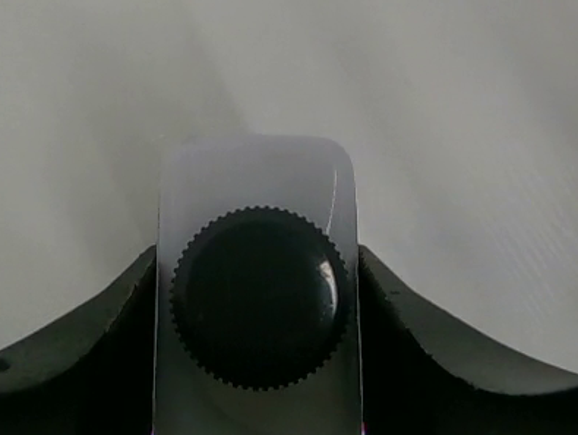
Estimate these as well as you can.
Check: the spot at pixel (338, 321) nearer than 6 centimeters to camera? No.
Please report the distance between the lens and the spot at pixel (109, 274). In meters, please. Approximately 0.282 meters.
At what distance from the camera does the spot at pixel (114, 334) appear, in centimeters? Approximately 9.0 centimeters.
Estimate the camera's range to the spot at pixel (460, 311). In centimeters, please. Approximately 30.0 centimeters.
